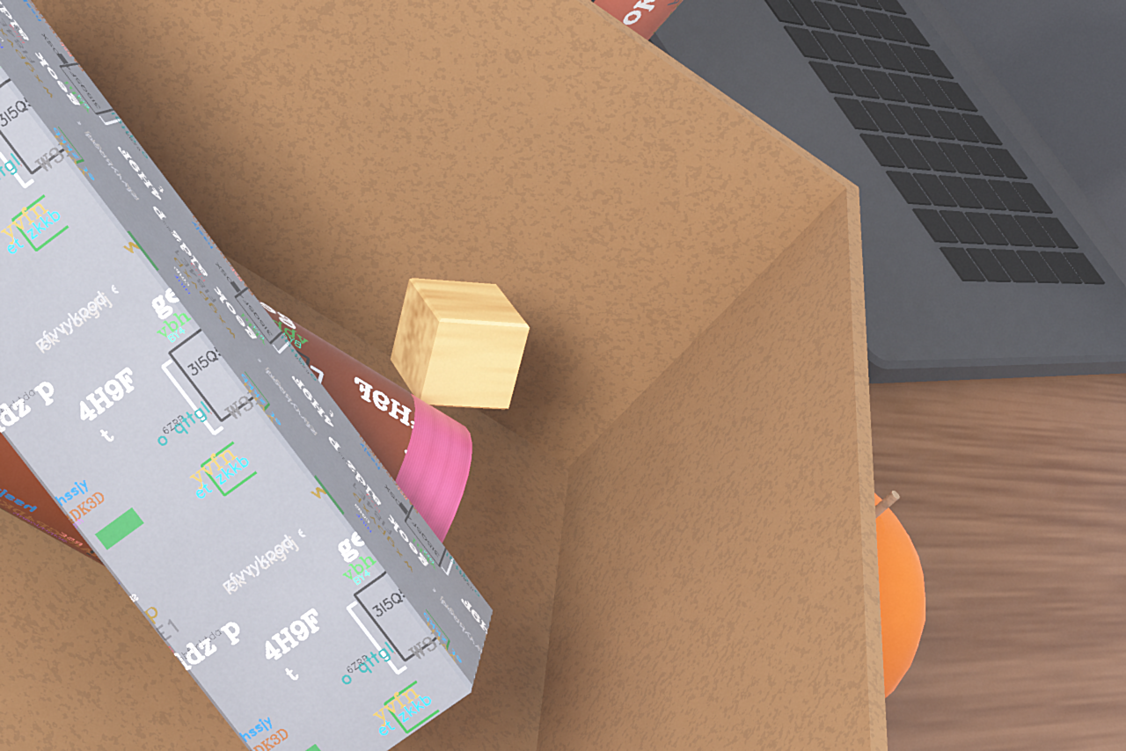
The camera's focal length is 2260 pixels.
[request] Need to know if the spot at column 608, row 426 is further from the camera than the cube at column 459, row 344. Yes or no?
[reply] yes
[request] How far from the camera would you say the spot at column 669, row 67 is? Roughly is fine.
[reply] about 55 cm
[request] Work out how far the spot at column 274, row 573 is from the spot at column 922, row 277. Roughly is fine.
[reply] about 47 cm
